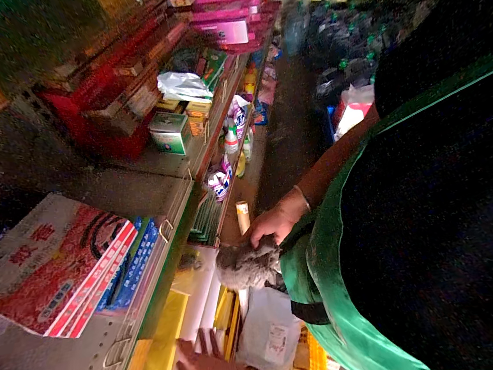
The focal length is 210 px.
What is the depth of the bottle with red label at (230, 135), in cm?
102.7
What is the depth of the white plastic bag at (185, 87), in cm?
55.3
